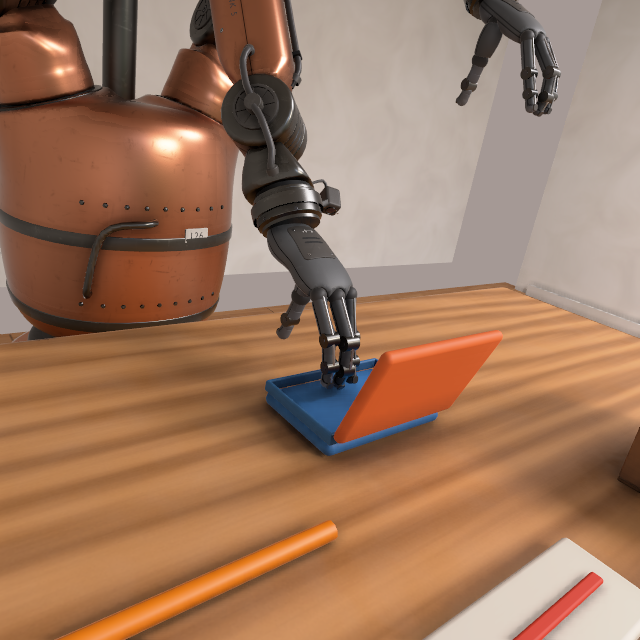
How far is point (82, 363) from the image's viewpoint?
466 mm

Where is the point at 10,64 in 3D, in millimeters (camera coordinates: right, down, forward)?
(-408, -337, 690)

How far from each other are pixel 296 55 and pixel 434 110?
3.64 meters

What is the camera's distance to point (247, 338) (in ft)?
1.88

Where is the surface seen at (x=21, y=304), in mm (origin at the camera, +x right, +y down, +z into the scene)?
(-472, -25, 829)

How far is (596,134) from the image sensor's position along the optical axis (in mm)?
3489

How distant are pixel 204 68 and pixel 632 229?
3.36m

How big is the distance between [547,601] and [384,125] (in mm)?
3620

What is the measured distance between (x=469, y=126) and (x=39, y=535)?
4.36 meters

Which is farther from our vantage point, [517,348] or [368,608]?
[517,348]

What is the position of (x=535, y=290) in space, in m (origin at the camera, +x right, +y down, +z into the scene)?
(1.603, -0.219, 3.896)

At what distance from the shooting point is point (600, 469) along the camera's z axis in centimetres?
43.7

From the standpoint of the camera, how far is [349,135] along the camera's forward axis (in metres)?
3.42

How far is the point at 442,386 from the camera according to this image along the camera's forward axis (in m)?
0.41

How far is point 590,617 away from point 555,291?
12.771 feet

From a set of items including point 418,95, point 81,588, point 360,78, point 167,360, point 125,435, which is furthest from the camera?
point 418,95

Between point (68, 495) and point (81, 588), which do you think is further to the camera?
point (68, 495)

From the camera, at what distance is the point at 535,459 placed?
436mm

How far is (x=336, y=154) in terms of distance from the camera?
3.42 m

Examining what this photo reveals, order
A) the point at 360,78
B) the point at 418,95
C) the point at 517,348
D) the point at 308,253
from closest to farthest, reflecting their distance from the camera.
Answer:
the point at 308,253 < the point at 517,348 < the point at 360,78 < the point at 418,95

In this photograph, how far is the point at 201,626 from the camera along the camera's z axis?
0.822ft

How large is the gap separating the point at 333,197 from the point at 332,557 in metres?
0.36

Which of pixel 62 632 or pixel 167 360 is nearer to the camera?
pixel 62 632
